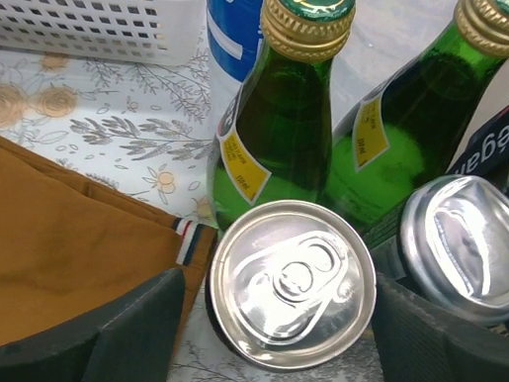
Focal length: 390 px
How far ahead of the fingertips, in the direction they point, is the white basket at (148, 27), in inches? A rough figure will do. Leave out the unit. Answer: 7
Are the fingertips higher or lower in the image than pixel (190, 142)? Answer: Lower.
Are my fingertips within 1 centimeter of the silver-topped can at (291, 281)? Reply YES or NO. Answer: NO.
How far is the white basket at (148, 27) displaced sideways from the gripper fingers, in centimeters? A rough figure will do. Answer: left 8
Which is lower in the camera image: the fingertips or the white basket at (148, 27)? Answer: The fingertips.
